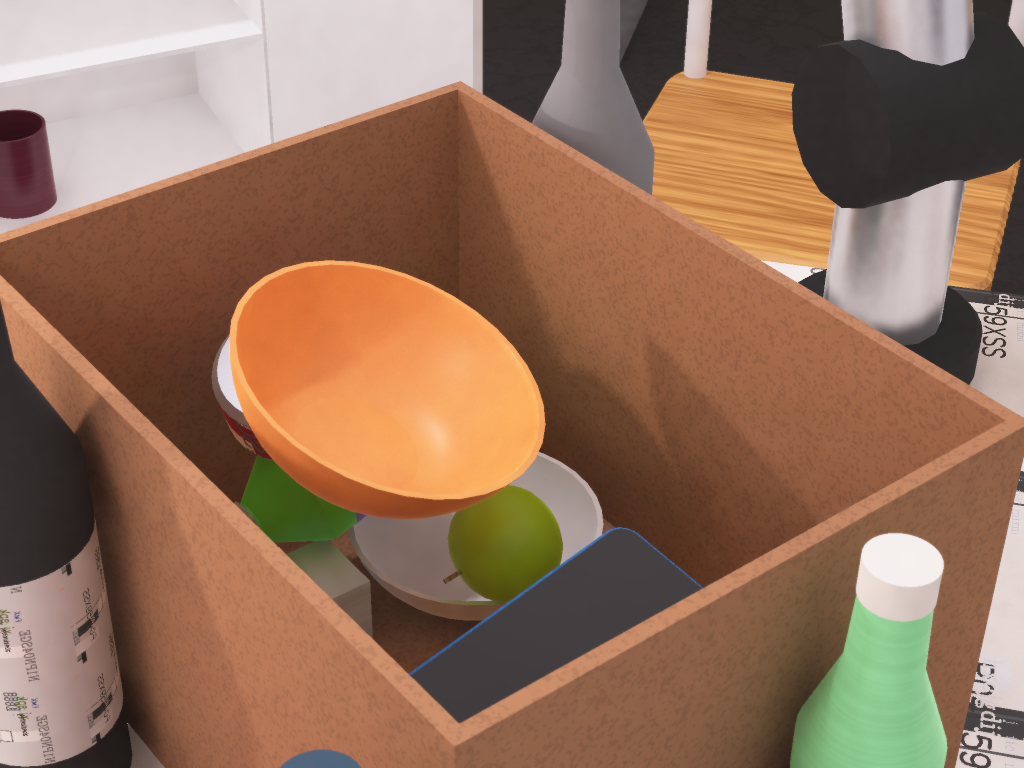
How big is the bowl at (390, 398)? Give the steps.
Actual span: about 15.0 cm
Edge pixels: (232, 319), (527, 467)
Span in pixels = sqrt((527 - 232)^2 + (467 - 319)^2) = 330 px
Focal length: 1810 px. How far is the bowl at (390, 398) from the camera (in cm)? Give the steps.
Depth = focal length * actual span / span in pixels = 1810 * 15.0 / 330 = 82.3 cm
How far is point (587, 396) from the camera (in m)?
1.011
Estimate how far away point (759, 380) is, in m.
0.882
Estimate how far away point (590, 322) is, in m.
0.982
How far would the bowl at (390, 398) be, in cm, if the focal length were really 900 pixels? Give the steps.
Depth = focal length * actual span / span in pixels = 900 * 15.0 / 330 = 40.9 cm
